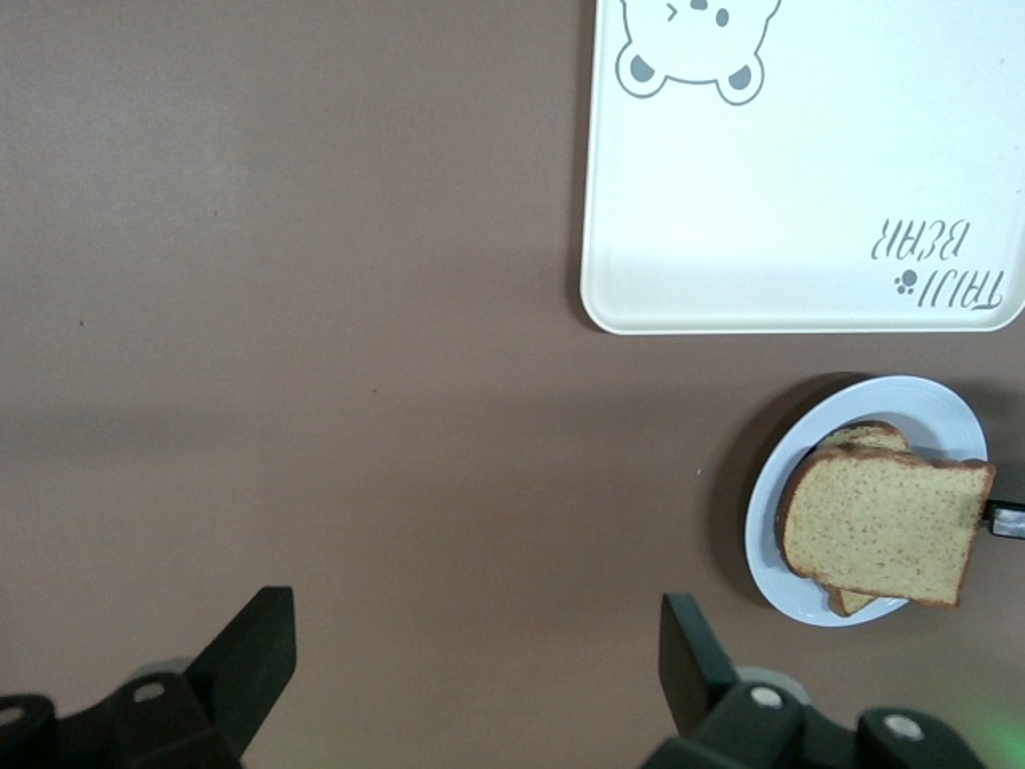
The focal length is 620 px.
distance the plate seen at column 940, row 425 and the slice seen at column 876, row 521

around 10.3 cm

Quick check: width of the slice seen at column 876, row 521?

around 14.2 cm

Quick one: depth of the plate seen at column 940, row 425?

around 48.9 cm

